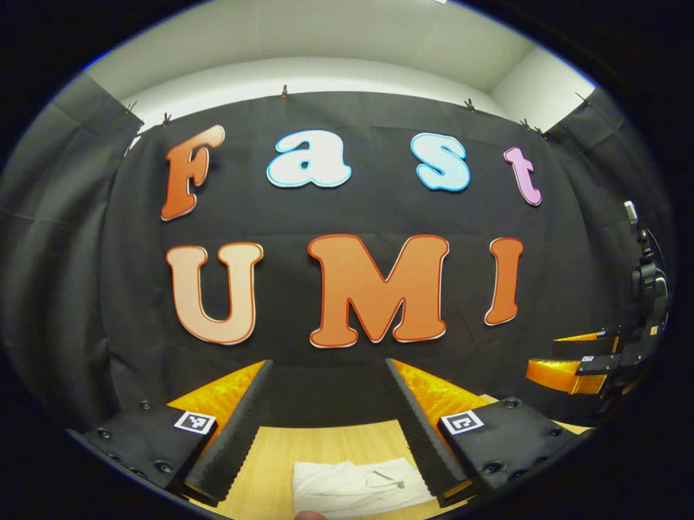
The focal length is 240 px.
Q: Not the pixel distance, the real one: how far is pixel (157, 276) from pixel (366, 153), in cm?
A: 62.5 centimetres
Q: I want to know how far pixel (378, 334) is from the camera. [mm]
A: 442 millimetres
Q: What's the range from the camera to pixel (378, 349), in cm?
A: 45.1 centimetres
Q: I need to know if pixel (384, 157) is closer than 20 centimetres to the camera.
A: nope
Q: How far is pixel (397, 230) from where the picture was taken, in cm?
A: 45.8 centimetres
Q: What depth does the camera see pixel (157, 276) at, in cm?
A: 44.1 centimetres
